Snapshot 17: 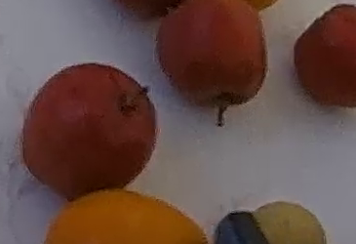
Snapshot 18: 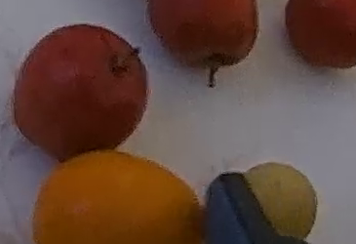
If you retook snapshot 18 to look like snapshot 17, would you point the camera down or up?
up
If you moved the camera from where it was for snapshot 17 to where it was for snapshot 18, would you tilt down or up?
down
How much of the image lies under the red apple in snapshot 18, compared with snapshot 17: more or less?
more
